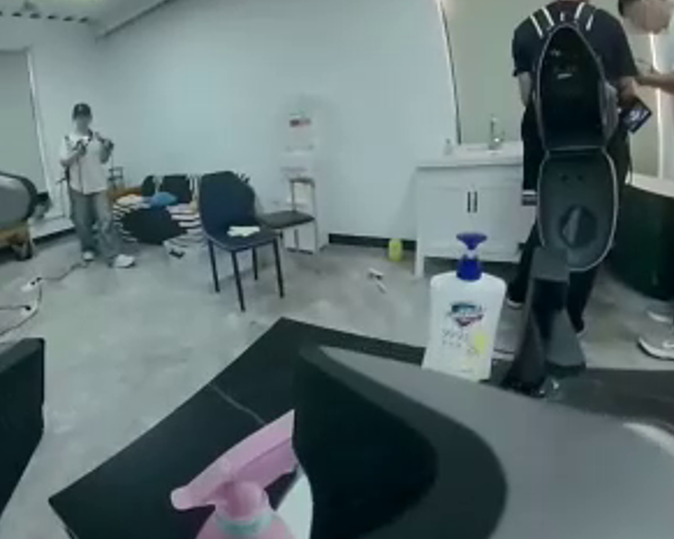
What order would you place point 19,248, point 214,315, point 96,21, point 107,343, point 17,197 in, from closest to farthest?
1. point 17,197
2. point 107,343
3. point 214,315
4. point 19,248
5. point 96,21

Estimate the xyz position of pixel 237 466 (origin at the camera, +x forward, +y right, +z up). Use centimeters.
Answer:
(17.1, -4.2, -10.1)

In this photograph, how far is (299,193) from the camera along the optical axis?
2730 mm

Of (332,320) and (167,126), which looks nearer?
(332,320)

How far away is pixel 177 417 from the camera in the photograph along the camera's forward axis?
403 millimetres

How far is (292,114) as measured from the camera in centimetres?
265.2

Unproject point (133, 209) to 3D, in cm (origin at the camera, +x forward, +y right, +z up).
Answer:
(298.9, -194.5, 53.4)

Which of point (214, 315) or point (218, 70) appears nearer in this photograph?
point (214, 315)

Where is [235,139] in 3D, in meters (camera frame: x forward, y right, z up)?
(3.137, -0.919, 1.237)

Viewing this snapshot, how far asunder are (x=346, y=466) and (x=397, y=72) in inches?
113.61

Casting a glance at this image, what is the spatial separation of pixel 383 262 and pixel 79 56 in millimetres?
4176

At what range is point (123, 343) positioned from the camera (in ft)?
5.526

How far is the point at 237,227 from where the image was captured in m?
2.248

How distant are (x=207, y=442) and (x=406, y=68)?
2758mm

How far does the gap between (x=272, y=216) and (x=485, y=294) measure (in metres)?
2.232

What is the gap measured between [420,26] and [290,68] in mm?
1097

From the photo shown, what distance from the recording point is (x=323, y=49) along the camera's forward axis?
8.401ft

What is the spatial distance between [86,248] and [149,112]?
1.853 m

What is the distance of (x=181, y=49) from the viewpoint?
113.37 inches

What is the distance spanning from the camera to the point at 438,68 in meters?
2.426

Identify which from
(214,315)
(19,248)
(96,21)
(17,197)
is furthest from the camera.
(96,21)

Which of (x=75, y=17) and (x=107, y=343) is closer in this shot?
(x=107, y=343)

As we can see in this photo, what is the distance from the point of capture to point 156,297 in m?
2.171
